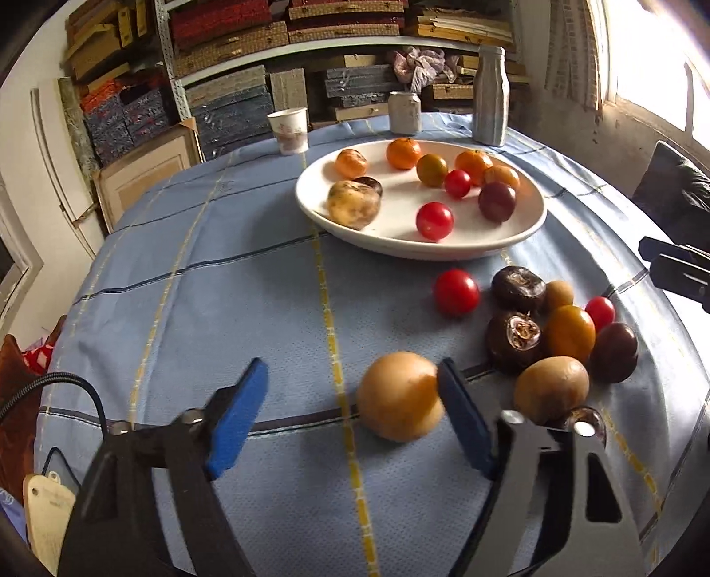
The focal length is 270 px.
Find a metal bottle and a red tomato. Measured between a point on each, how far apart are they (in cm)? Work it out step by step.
Metal bottle: pixel (491, 88), depth ≈ 34.5 cm
Red tomato: pixel (457, 295), depth ≈ 15.8 cm
Difference in the image plane ≈ 42.1 cm
Depth difference = 34.5 − 15.8 = 18.7 cm
Straight-line distance = √(difference in the image plane² + depth difference²) = √(42.1² + 18.7²) = 46.1 cm
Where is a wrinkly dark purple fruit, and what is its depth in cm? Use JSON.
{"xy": [516, 287], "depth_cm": 15.5}
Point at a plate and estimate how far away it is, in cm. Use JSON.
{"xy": [471, 231], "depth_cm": 22.1}
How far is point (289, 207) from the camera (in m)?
0.30
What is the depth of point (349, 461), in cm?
11.9
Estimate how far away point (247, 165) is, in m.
0.45
